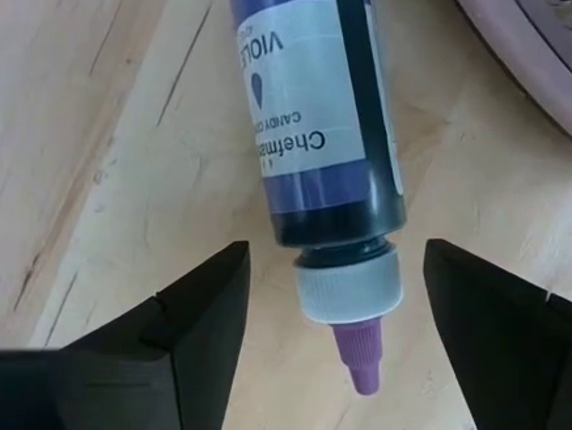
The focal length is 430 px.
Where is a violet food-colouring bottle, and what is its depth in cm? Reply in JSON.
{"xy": [309, 104], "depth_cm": 9.4}
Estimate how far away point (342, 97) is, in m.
0.094
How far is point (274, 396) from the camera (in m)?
0.131
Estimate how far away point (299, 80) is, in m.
0.094
